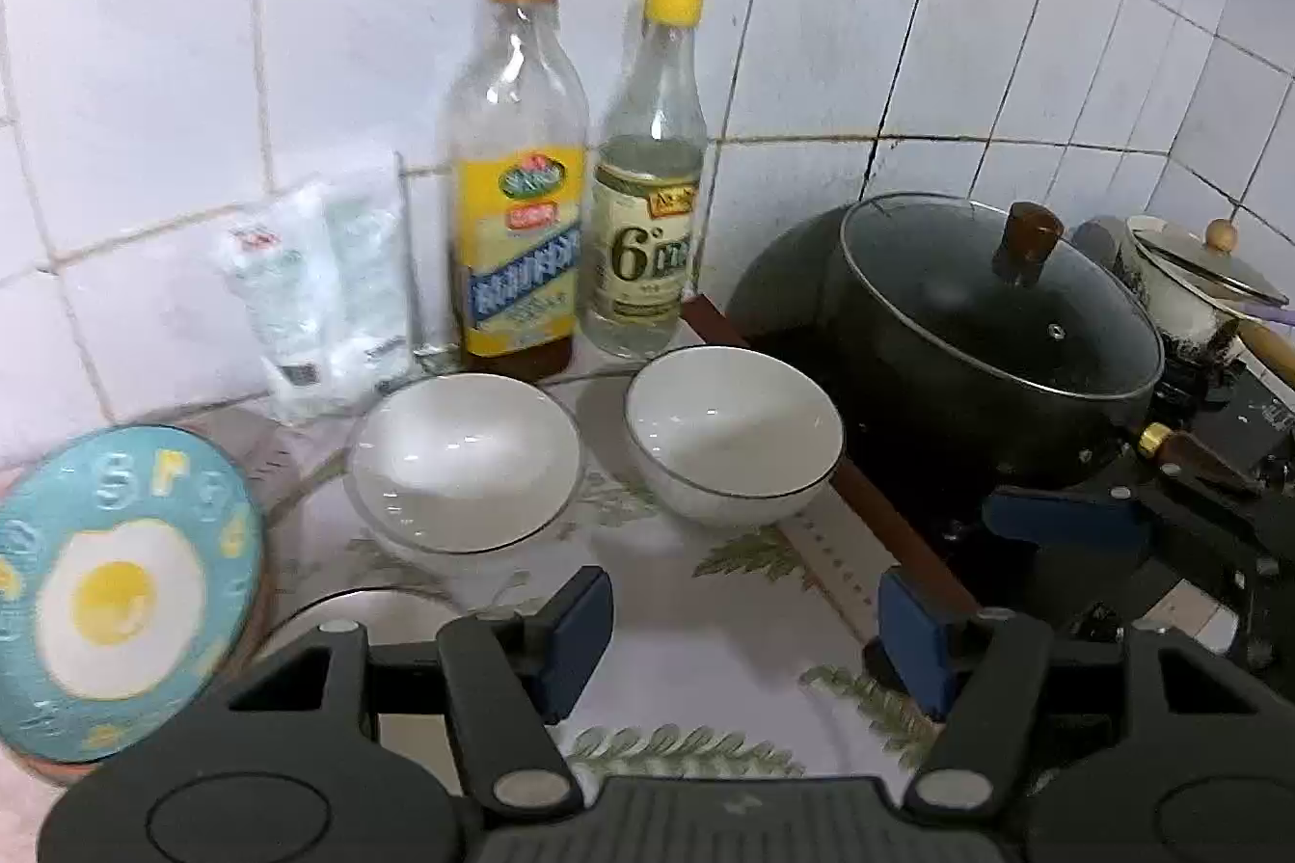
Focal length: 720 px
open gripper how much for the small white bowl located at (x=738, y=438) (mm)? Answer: To grasp the small white bowl located at (x=738, y=438), the gripper must open about 117 millimeters.
